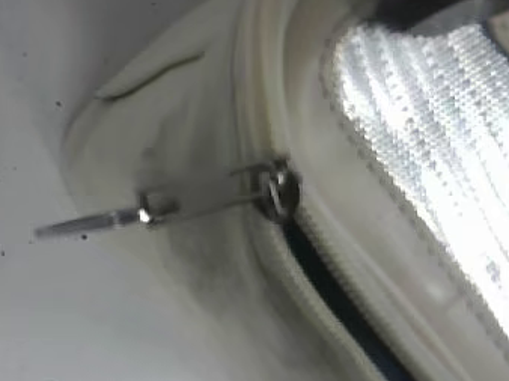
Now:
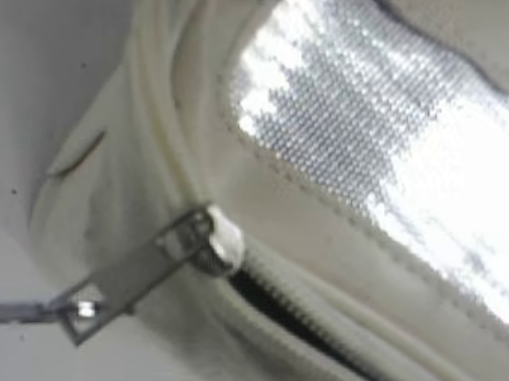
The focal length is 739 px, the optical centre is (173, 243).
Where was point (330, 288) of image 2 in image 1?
[369, 261]
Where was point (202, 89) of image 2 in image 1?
[306, 50]
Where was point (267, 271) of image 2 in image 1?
[318, 231]
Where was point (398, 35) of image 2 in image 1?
[485, 50]
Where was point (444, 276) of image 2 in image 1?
[467, 277]
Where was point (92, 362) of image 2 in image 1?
[91, 282]
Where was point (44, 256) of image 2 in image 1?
[71, 171]
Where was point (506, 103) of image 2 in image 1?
out of view
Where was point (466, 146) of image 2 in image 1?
out of view
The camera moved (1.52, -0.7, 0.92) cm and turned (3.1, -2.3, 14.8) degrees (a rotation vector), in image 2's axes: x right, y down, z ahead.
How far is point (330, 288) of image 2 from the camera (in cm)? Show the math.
In image 1: (369, 261)
Lens distortion: small
Without the rotation = (369, 261) rotated by (-3.1, 2.3, -14.8) degrees = (404, 246)
Parallax in x = 404 - 330 = 74 px
Pixels from centre = 404 - 173 = 231 px
Depth = (focal length * move right - pixels from centre * move ahead) / parallax = (739 * 1.52 - 231 * 0.92) / 74 = (1123.28 - 212.52) / 74 = 910.76 / 74 = 12.3 cm
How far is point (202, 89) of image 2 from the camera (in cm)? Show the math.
In image 1: (306, 50)
Lens distortion: small
Without the rotation = (306, 50) rotated by (-3.1, 2.3, -14.8) degrees = (286, 60)
Parallax in x = 286 - 202 = 84 px
Pixels from centre = 286 - 173 = 113 px
Depth = (focal length * move right - pixels from centre * move ahead) / parallax = (739 * 1.52 - 113 * 0.92) / 84 = (1123.28 - 103.96) / 84 = 1019.32 / 84 = 12.1 cm
